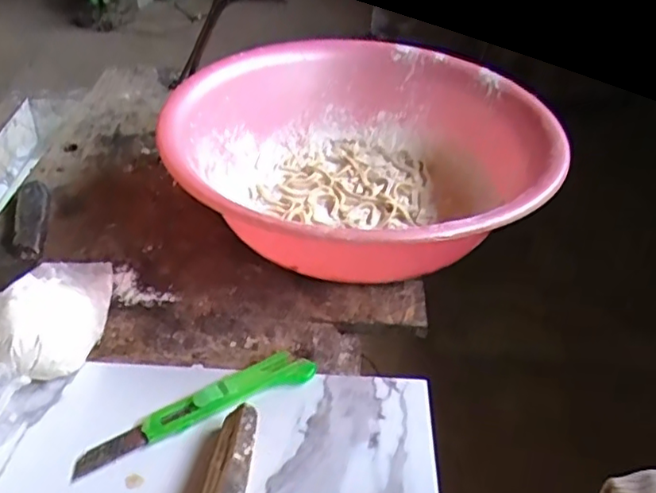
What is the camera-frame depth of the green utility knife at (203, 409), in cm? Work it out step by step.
Edge pixels: (76, 462), (312, 362)
True size across the view: about 20.3 cm
Apparent size = sqrt((312 - 76)^2 + (462 - 362)^2) = 256 px
Focal length: about 620 px
Depth = focal length * true size / apparent size = 620 * 20.3 / 256 = 49.2 cm
